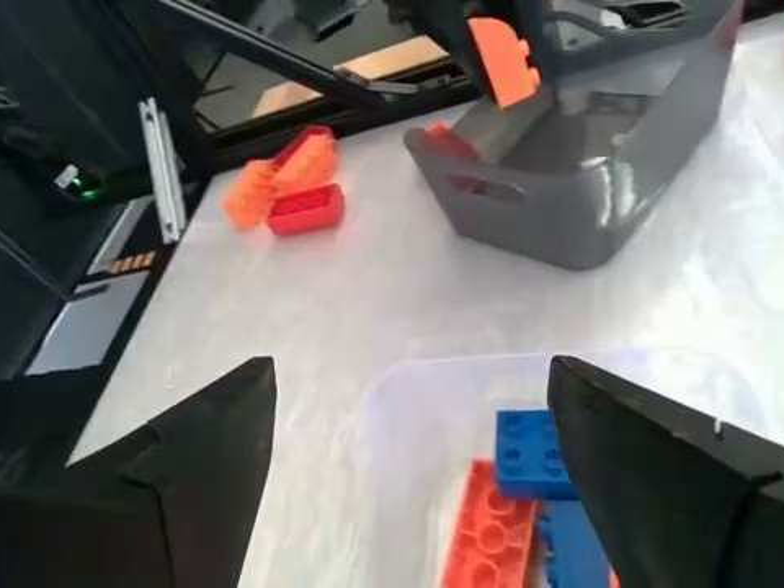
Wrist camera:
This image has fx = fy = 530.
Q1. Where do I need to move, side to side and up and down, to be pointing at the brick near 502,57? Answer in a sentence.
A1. Move the gripper 2.6 inches right and 2.9 inches up.

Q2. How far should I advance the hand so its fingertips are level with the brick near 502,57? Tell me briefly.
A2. Estimated 8.2 inches.

